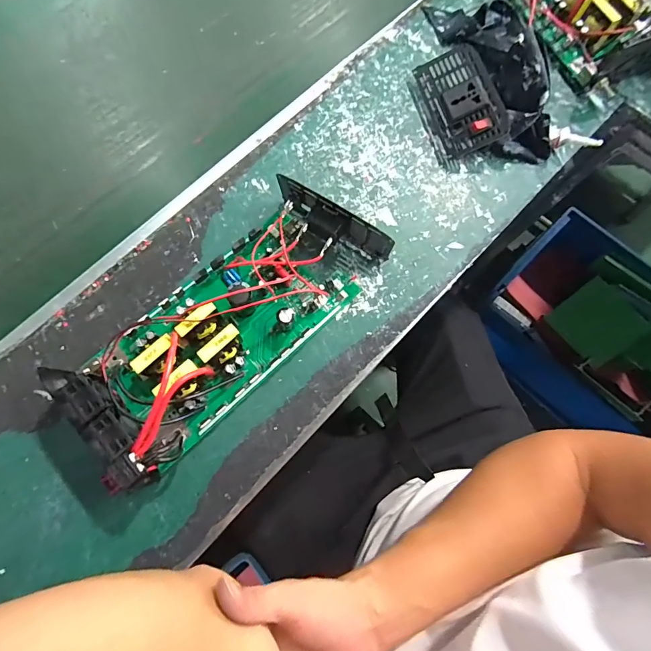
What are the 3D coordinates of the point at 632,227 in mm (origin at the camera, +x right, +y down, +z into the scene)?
(1043, -341, 1339)

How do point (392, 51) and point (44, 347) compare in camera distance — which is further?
point (392, 51)

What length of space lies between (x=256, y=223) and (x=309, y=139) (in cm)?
12.4

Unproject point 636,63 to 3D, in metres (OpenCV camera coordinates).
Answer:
(0.366, -0.311, 0.452)

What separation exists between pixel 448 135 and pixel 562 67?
0.19m

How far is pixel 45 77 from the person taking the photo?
617mm

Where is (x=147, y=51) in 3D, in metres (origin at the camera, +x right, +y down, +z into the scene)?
(-0.352, -0.541, 0.702)

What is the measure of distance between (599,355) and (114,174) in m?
1.19

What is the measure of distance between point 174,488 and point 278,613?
5.75 inches

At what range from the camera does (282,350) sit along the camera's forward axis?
0.37m

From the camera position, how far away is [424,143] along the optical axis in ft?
1.47

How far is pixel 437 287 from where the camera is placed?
0.41m

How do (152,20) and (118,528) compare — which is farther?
(152,20)

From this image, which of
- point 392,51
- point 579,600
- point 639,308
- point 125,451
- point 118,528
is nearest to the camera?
point 579,600

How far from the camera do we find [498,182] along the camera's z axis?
443mm

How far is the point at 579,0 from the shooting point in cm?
45.8

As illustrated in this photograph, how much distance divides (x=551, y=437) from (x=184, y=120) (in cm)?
87.5

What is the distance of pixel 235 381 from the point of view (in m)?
0.37

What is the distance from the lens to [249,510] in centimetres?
55.1

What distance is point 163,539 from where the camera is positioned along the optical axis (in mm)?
350

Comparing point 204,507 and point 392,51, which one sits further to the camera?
point 392,51

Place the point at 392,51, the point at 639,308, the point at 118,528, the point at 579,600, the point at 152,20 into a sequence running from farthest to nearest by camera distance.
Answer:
the point at 639,308
the point at 152,20
the point at 392,51
the point at 118,528
the point at 579,600

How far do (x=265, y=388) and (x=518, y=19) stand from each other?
0.56 metres
